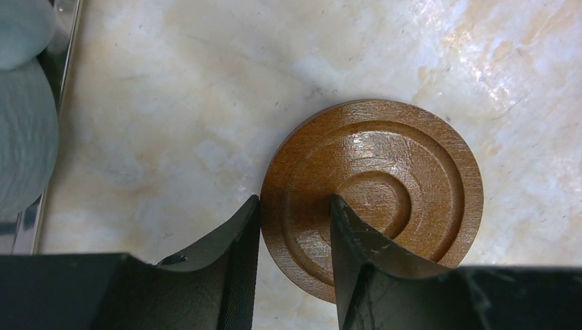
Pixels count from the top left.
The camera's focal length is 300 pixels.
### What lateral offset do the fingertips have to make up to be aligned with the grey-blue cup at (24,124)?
Left 110 mm.

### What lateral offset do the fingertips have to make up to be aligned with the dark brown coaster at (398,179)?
Right 50 mm.

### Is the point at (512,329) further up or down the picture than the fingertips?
Down.

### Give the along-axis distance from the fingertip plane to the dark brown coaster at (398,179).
7 mm.

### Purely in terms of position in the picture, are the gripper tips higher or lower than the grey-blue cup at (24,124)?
Lower.

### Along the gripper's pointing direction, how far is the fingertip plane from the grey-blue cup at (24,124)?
7 mm.

